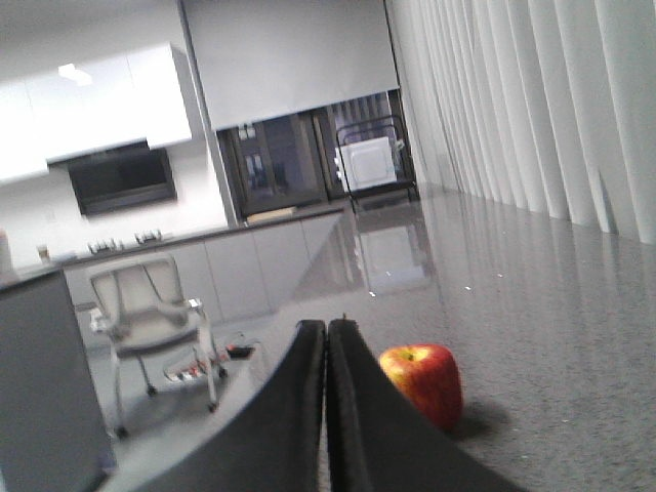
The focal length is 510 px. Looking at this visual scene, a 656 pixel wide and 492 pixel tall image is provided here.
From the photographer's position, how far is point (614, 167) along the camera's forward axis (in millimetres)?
950

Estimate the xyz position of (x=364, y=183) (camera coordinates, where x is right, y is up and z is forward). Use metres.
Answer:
(0.211, 0.258, 2.790)

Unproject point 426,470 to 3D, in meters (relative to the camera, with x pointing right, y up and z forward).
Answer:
(0.013, -0.032, 0.068)

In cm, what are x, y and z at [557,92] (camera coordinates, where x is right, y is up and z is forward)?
(49.8, 29.8, 109.7)

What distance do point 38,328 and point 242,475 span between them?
88.75 inches

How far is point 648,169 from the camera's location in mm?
814

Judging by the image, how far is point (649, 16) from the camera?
0.755 meters

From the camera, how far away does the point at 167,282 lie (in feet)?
8.570

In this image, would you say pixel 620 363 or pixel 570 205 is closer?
pixel 620 363

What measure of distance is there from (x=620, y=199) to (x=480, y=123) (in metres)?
0.969

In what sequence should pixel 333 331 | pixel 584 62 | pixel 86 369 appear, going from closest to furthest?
pixel 333 331
pixel 584 62
pixel 86 369

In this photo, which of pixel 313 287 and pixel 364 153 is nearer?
pixel 313 287

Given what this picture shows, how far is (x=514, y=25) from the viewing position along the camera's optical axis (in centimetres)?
126.7

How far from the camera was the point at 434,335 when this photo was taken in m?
0.638

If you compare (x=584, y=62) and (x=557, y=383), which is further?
(x=584, y=62)

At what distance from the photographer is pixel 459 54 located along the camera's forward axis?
6.415 feet

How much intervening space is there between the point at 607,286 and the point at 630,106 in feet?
1.072

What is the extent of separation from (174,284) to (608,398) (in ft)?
8.004

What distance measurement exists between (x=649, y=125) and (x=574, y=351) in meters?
0.481

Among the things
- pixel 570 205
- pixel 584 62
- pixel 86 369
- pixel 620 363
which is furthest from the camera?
pixel 86 369

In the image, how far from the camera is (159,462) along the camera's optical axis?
223.3cm

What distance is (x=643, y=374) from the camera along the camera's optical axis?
0.432m

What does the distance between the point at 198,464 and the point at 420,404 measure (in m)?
0.349
